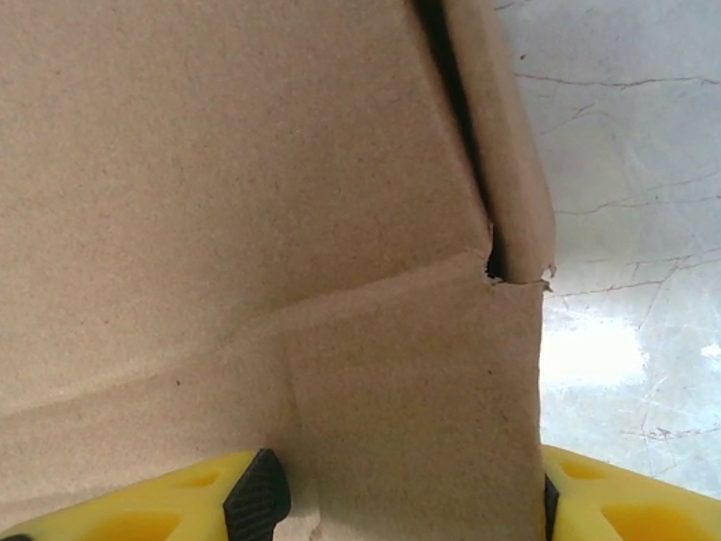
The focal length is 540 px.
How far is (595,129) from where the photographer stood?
11.1cm

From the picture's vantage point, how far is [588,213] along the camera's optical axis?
117 mm

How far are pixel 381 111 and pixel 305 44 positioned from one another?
2.1cm

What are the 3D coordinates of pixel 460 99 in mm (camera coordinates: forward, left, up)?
(102, -19, 33)

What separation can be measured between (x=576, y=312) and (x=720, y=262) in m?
0.03

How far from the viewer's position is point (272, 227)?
0.376 feet

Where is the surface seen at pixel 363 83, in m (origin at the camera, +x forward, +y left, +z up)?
(0.099, -0.001, 0.034)

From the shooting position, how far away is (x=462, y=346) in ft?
0.28

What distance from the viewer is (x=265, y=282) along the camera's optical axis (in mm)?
117

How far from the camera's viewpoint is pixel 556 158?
11.5 centimetres

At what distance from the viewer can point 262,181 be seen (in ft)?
0.38

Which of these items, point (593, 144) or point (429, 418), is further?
point (593, 144)

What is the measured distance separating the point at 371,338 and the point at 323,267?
0.02 m

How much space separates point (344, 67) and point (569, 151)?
0.168 feet

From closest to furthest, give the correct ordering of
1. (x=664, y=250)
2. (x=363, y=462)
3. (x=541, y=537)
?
(x=541, y=537) → (x=363, y=462) → (x=664, y=250)

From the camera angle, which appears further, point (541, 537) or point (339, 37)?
point (339, 37)

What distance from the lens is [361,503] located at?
93 millimetres

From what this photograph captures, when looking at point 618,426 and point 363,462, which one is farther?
point 618,426

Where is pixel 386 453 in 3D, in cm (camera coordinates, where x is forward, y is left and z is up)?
(9.1, -0.4, -3.1)

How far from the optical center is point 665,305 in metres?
0.12

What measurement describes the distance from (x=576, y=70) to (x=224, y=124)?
75 millimetres

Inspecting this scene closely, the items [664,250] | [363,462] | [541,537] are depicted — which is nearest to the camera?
[541,537]

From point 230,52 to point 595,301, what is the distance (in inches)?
3.84
